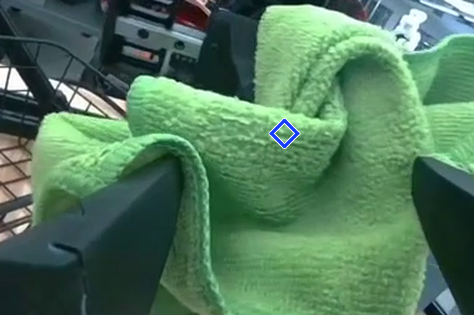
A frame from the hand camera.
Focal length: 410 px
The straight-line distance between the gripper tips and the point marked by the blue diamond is 0.013m.
